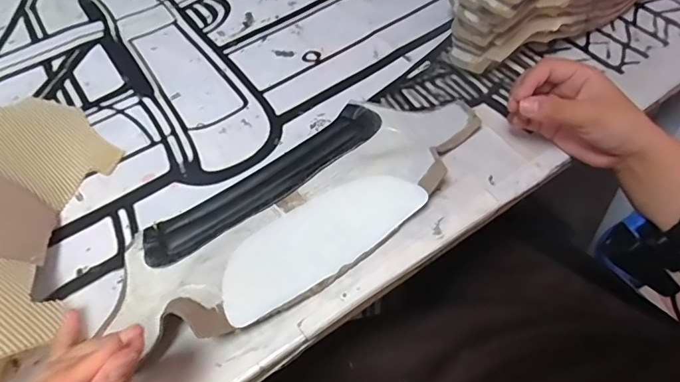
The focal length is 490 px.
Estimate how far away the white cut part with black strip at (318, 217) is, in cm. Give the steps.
Endpoints: (105, 330), (467, 107)
Physical size ≈ 35.1 cm
Size in pixels = √((467 - 105)² + (330 - 107)²) = 425 px
Distance = focal length × physical size / size in pixels = 490 × 35.1 / 425 = 40.5 cm
